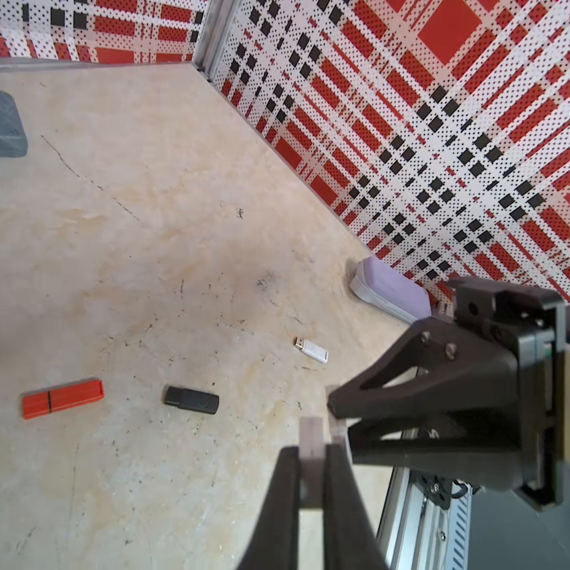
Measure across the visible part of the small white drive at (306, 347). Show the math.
Physical size: about 5.6 cm
Edges: (293, 340), (327, 358)
Size in pixels = sqrt((327 - 293)^2 + (358 - 340)^2) = 38 px
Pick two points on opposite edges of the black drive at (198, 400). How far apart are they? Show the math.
Physical size: about 5.4 cm
Edges: (165, 395), (218, 404)
Size in pixels = sqrt((218 - 165)^2 + (404 - 395)^2) = 54 px
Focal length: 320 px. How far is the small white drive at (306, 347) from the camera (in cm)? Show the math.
Distance from the camera = focal length * physical size / size in pixels = 320 * 5.6 / 38 = 47.2 cm
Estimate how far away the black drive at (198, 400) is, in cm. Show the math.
Distance from the camera = focal length * physical size / size in pixels = 320 * 5.4 / 54 = 32.0 cm
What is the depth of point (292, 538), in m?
0.07
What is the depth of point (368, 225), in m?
0.75
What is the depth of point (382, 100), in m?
0.61
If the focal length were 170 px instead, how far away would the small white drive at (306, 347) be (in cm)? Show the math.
Distance from the camera = focal length * physical size / size in pixels = 170 * 5.6 / 38 = 25.1 cm
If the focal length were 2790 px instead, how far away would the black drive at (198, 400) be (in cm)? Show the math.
Distance from the camera = focal length * physical size / size in pixels = 2790 * 5.4 / 54 = 279.0 cm
